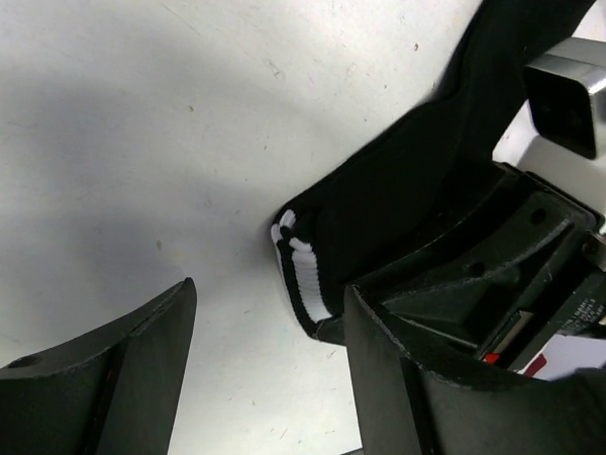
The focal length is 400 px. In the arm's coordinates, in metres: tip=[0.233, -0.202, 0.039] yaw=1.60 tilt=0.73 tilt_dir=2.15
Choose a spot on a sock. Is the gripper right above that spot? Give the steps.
Sock: at (336, 232)
Where the gripper would land: (228, 257)
Error right in the image ≈ 0.054 m
Error up in the image ≈ -0.001 m
Image right, in the arm's axes = (cos(yaw), sin(yaw)) = (cos(1.60), sin(1.60)) = (-0.029, 1.000)
Image up, in the arm's axes = (-sin(yaw), cos(yaw)) = (-1.000, -0.029)
Move = error right × image right + error up × image up = 0.054 × (-0.029, 1.000) + (-0.001) × (-1.000, -0.029) = (-0.001, 0.054) m
Target = tip + move = (0.233, -0.202) + (-0.001, 0.054) = (0.232, -0.148) m
Distance to move = √((-0.001)² + 0.054²) = 0.054 m
Lined up (within 0.02 m)? 0.054 ≥ 0.02, so no
